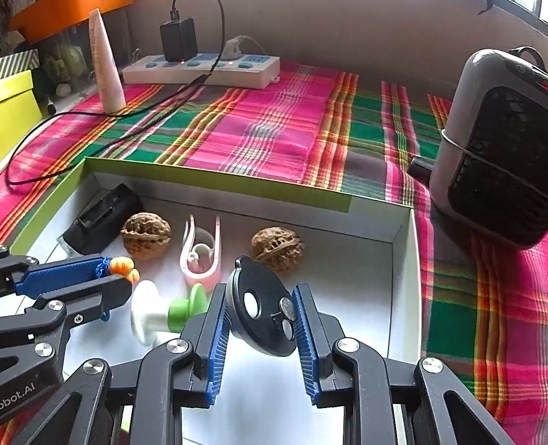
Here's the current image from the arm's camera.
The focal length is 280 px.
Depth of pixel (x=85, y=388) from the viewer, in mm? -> Pixel (x=85, y=388) sits about 52 mm away.
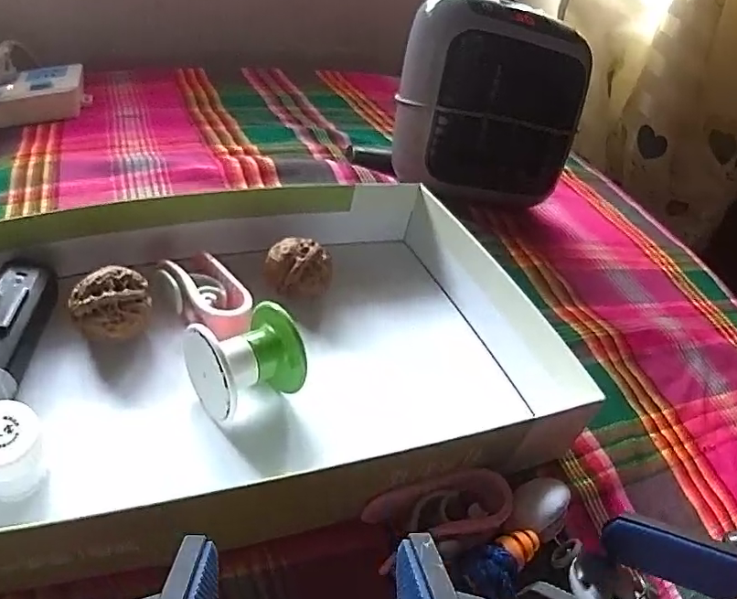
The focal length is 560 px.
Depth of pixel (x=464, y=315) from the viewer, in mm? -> Pixel (x=464, y=315) sits about 259 mm away.
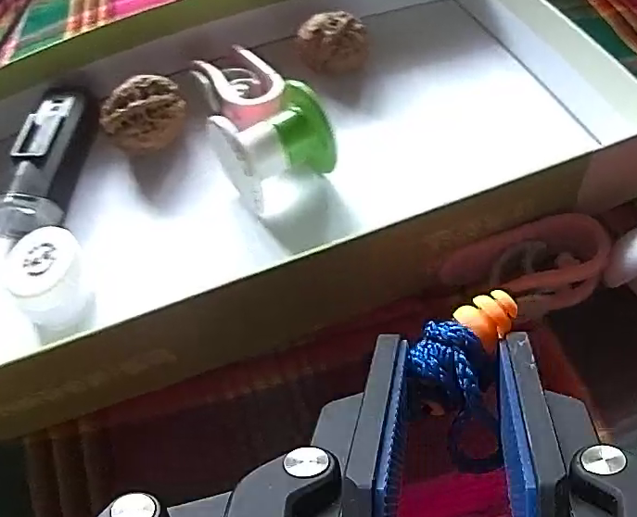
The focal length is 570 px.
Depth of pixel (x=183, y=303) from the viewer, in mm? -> Pixel (x=183, y=303) sits about 128 mm away.
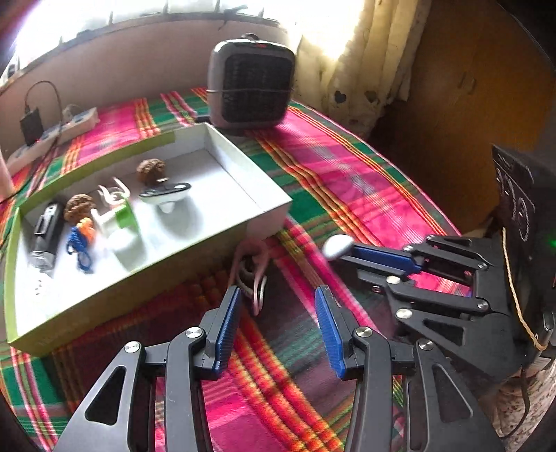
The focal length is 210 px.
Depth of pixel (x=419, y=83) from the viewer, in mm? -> Pixel (x=419, y=83) sits about 598 mm away.
